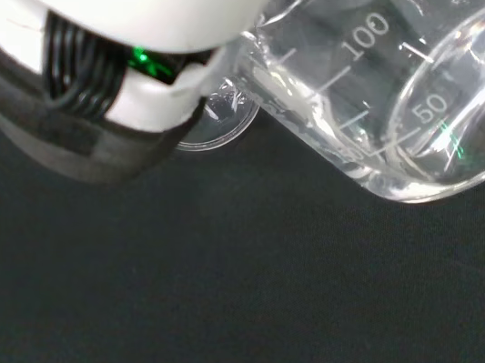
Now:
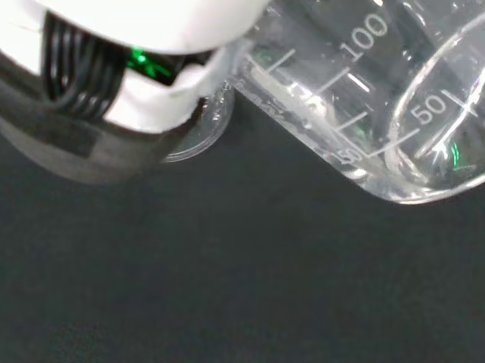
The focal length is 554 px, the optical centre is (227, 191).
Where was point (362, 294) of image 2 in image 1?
[404, 283]
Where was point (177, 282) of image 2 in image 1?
[222, 279]
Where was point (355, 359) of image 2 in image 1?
[399, 348]
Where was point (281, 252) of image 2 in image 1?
[320, 246]
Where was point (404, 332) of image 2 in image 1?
[450, 319]
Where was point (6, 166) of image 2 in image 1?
[72, 185]
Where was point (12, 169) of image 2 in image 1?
[76, 187]
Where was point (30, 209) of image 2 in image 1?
[91, 221]
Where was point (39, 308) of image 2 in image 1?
[99, 309]
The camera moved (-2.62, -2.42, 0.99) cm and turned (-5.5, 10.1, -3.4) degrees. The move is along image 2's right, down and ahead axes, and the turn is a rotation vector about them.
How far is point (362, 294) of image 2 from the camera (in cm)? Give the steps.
Match in image 1: (404, 283)
Lens distortion: small
Corrected for the turn = (404, 283) rotated by (5.5, -10.1, 3.4) degrees = (296, 233)
Shift in x = 296 - 362 = -66 px
Pixels from centre = 296 - 227 = 69 px
Depth = (focal length * move right - pixels from centre * move ahead) / shift = (554 * (-2.62) - 69 * 0.99) / (-66) = (-1451.48 - 68.31) / (-66) = -1519.79 / (-66) = 23.0 cm
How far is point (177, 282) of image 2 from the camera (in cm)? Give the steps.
Match in image 1: (222, 279)
Lens distortion: small
Corrected for the turn = (222, 279) rotated by (5.5, -10.1, 3.4) degrees = (120, 223)
Shift in y = 223 - 282 = -59 px
Pixels from centre = 223 - 191 = 32 px
Depth = (focal length * move down - pixels from centre * move ahead) / shift = (554 * (-2.42) - 32 * 0.99) / (-59) = (-1340.68 - 31.68) / (-59) = -1372.36 / (-59) = 23.3 cm
